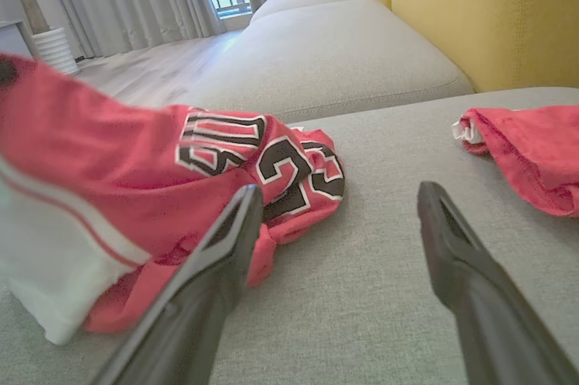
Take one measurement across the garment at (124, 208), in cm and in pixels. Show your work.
Real size ~ 13.2 cm
Edges: (94, 330), (149, 110)
Size in pixels = sqrt((149 - 94)**2 + (330 - 110)**2) = 227 px
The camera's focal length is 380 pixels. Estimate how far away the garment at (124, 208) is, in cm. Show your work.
Depth = focal length * real size / size in pixels = 380 * 13.2 / 227 = 22.1 cm
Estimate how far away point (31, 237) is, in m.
0.21
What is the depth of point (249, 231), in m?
0.09
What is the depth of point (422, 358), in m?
0.19
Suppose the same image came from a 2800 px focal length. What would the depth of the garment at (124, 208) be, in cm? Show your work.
Depth = focal length * real size / size in pixels = 2800 * 13.2 / 227 = 162.8 cm
